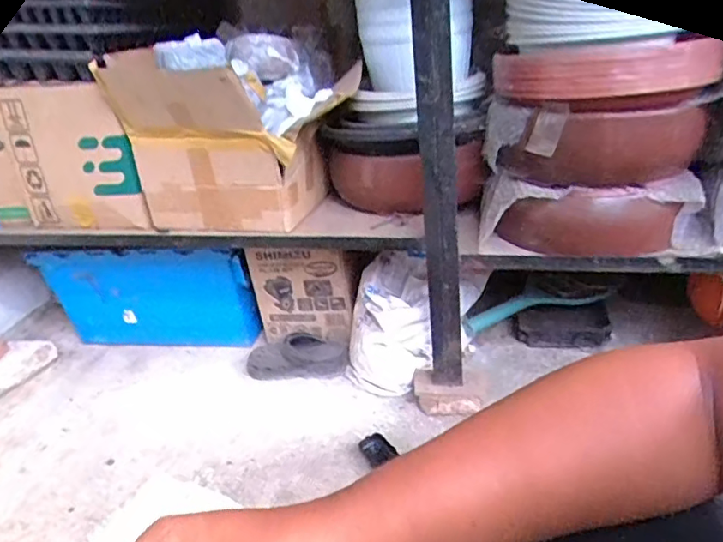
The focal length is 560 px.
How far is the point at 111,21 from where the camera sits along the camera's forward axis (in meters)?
1.029

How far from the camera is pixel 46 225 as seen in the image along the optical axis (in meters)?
1.210

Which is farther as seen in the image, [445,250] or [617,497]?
[445,250]

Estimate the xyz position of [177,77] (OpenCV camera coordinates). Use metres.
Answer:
(-0.312, -0.328, 0.950)

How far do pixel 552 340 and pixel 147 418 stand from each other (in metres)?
0.905

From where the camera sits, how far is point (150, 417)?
1.229 metres

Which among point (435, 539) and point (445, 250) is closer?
point (435, 539)

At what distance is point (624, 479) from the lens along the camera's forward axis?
316mm

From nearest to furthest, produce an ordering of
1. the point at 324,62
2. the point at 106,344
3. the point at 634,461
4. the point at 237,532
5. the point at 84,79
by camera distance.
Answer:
the point at 237,532 → the point at 634,461 → the point at 84,79 → the point at 324,62 → the point at 106,344

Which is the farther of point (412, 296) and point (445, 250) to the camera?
point (412, 296)

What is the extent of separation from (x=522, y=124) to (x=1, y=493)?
1179 millimetres

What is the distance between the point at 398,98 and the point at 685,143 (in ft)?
1.553

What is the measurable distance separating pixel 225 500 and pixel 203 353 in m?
0.485

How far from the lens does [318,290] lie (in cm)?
127.0

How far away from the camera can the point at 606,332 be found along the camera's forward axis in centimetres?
119.1

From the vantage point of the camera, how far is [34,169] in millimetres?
1164

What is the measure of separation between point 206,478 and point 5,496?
404 millimetres

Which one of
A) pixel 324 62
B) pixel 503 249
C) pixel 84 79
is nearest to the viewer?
pixel 503 249

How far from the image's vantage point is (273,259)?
1.256 meters

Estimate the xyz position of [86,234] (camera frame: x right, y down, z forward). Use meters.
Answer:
(-0.588, -0.078, 1.195)

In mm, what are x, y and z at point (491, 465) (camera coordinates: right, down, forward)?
(73, 109, 314)

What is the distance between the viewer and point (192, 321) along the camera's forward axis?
141.5 cm

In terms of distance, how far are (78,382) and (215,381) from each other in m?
0.384
